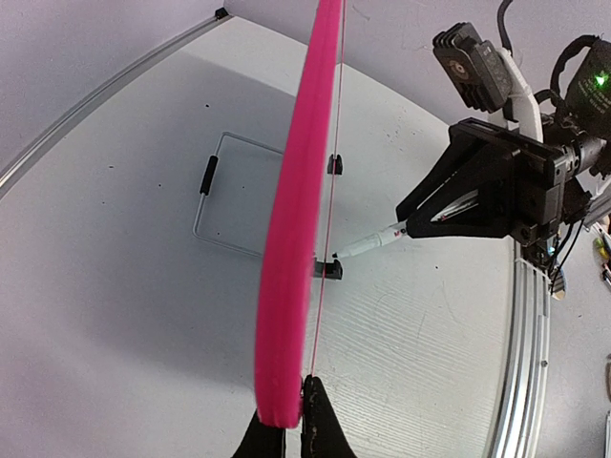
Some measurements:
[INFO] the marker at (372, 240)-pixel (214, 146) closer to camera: The marker at (372, 240)
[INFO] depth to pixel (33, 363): 22.5 cm
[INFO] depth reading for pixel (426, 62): 57.2 cm
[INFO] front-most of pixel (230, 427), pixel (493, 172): Pixel (493, 172)
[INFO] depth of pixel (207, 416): 25.9 cm
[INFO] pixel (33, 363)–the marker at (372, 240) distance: 33.3 cm
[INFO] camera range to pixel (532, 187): 16.9 cm
